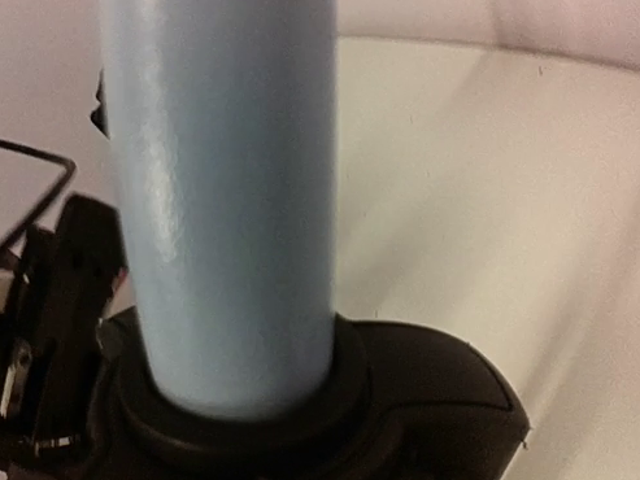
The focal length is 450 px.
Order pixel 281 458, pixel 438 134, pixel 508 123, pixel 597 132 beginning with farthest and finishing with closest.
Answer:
pixel 438 134
pixel 508 123
pixel 597 132
pixel 281 458

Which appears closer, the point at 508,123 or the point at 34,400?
the point at 34,400

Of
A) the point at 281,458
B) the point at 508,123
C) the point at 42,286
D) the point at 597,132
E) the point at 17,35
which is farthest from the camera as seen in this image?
the point at 17,35

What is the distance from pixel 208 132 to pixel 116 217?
0.436 feet

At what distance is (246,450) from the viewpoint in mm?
61

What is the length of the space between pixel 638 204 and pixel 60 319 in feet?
1.190

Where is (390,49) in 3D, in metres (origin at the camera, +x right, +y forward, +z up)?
(0.094, 0.546, 0.249)

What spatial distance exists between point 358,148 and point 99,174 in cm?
41.3

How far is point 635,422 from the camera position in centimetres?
20.6

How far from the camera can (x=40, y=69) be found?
517mm

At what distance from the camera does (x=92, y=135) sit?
0.602m

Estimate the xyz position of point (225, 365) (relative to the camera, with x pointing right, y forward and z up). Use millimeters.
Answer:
(-14, 64, -19)

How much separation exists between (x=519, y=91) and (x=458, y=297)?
8.58 inches

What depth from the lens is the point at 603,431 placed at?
0.707 ft

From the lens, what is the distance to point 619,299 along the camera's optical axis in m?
0.250

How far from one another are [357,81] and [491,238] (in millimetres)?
307

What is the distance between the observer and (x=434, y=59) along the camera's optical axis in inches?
19.12

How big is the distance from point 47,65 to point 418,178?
0.528 metres

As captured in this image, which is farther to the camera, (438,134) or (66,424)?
(438,134)

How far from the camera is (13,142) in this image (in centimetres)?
52.7

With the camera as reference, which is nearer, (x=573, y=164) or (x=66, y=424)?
(x=66, y=424)

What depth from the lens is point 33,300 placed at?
0.156m

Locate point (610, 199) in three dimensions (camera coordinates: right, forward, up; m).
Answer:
(0.219, 0.287, 0.030)
